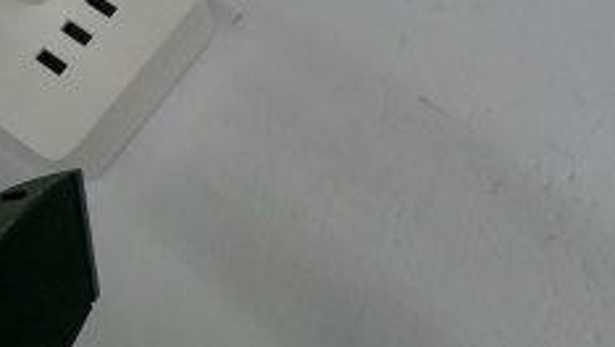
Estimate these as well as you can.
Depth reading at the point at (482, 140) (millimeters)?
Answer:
225
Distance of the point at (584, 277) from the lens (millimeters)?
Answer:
212
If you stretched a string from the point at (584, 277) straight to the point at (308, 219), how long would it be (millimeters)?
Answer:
104
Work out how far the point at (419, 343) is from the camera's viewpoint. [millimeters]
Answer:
207
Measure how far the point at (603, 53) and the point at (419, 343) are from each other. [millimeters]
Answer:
140
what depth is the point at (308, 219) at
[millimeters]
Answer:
218
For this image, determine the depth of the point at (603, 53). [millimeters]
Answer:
235
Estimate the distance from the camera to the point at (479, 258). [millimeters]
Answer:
214
